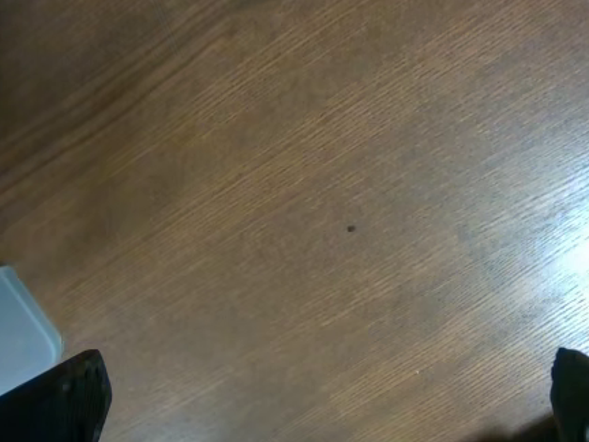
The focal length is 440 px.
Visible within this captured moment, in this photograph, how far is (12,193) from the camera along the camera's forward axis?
0.30 m

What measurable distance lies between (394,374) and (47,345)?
235 millimetres

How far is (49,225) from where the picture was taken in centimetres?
29.8

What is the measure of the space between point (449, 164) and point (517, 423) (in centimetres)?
17.8

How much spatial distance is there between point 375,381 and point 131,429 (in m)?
0.17

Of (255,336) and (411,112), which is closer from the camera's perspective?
(411,112)

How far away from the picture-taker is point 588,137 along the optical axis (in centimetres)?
25.1

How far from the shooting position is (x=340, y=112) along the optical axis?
0.871 ft

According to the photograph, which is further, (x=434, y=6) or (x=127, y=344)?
(x=127, y=344)

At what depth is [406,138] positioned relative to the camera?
0.26 metres

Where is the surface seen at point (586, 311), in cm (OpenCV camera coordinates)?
(18.5, 5.7, 26.8)

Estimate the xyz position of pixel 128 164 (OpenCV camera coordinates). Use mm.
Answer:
(-104, -36, 285)

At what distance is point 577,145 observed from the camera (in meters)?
0.25

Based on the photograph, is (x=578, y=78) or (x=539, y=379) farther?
(x=539, y=379)

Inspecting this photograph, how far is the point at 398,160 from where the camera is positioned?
0.27 m

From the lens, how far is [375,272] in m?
0.28

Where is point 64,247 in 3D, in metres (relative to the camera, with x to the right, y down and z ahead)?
(-0.150, 0.017, 0.299)

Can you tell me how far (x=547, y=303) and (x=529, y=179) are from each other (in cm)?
8.0

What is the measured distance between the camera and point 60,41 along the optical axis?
27.8 cm

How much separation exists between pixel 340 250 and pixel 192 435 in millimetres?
166

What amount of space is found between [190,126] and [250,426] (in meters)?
0.20
